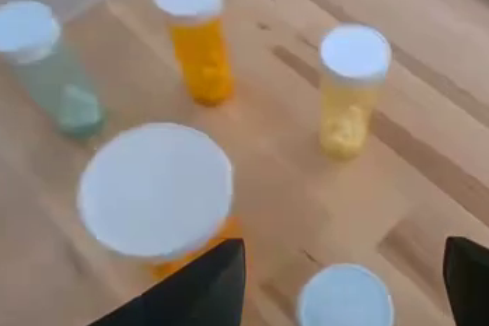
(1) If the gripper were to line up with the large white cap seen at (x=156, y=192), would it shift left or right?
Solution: Left
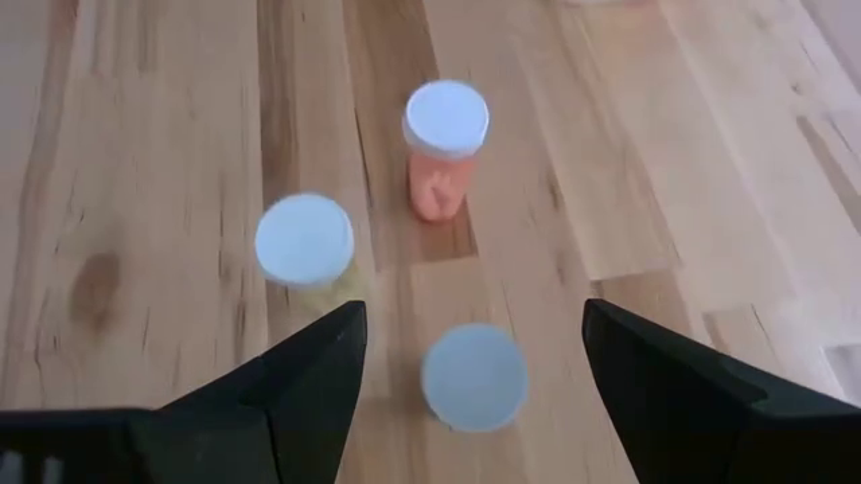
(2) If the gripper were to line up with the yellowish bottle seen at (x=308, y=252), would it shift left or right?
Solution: Left
